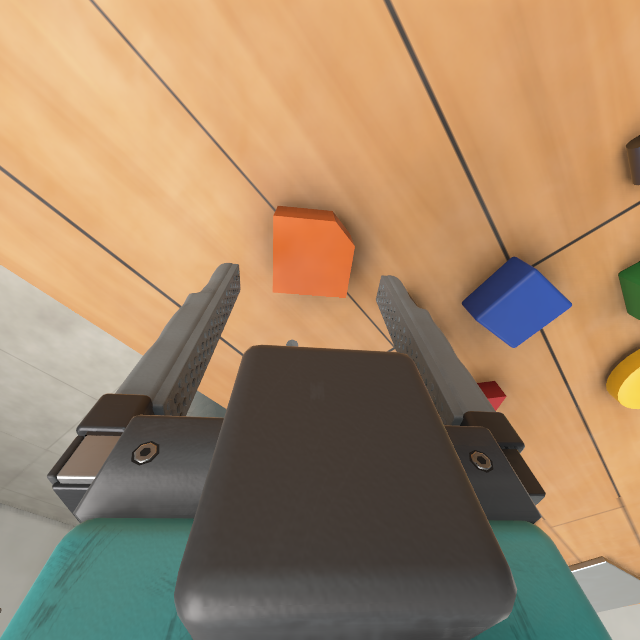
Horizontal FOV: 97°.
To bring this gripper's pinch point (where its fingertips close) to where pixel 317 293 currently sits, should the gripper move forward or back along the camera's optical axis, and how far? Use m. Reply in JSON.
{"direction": "forward", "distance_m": 0.045}

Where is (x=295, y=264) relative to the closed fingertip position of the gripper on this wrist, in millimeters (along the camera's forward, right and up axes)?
(32, -12, 17)

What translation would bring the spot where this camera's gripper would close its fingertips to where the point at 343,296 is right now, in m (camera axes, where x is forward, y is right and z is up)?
(0.047, 0.023, -0.004)

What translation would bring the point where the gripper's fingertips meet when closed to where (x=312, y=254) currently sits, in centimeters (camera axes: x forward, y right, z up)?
(2.8, 0.0, 2.3)

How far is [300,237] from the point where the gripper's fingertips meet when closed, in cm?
4.0

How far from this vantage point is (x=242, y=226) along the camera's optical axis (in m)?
0.21

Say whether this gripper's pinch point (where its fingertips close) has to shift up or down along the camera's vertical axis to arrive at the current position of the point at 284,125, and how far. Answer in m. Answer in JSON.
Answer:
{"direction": "up", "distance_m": 0.101}

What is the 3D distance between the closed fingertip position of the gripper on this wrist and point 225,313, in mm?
54

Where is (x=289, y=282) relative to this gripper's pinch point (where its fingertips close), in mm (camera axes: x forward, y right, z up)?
(39, -17, 5)

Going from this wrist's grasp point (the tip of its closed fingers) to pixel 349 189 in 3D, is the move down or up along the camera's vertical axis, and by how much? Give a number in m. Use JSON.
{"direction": "up", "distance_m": 0.070}

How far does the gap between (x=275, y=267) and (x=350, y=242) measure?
0.06 metres

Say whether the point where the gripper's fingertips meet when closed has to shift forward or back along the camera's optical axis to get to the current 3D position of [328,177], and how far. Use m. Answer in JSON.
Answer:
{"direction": "forward", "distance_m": 0.029}

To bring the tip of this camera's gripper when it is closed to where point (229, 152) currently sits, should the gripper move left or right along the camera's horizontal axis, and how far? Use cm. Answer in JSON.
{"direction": "left", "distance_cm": 5.4}

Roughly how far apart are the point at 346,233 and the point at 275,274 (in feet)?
0.19

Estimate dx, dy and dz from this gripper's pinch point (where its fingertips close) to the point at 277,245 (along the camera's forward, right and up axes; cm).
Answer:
(2.4, -2.3, 2.8)

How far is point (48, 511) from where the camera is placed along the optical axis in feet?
6.45

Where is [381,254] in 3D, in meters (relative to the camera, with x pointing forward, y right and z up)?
(0.228, 0.049, 0.053)

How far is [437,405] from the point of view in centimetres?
9.1

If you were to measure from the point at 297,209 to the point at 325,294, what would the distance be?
6.3 centimetres

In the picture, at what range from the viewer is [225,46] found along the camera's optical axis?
0.520ft
